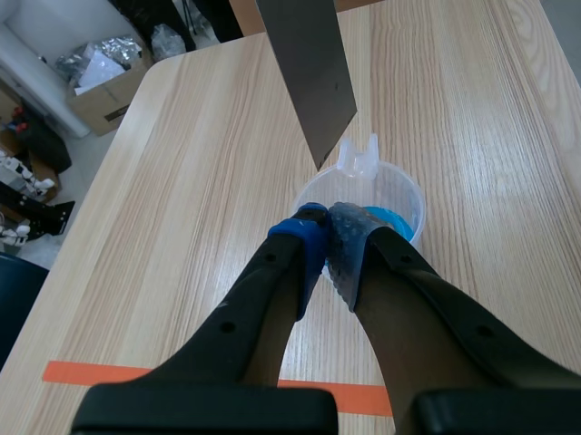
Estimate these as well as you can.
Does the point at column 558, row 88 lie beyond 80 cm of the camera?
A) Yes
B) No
B) No
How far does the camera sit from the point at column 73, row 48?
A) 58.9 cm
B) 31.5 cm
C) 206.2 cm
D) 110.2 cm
C) 206.2 cm
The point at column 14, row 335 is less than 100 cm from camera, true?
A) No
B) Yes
B) Yes
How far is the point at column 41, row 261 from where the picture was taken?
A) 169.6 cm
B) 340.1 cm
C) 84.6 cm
A) 169.6 cm
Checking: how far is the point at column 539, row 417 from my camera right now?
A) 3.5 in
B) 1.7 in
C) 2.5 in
B) 1.7 in
